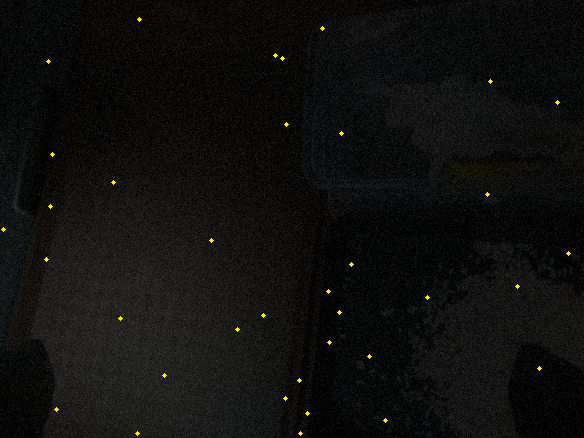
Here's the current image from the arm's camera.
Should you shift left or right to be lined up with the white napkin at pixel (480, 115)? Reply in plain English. I'd say right.
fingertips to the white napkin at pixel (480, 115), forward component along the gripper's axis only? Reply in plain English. Close to 30.1 centimetres.
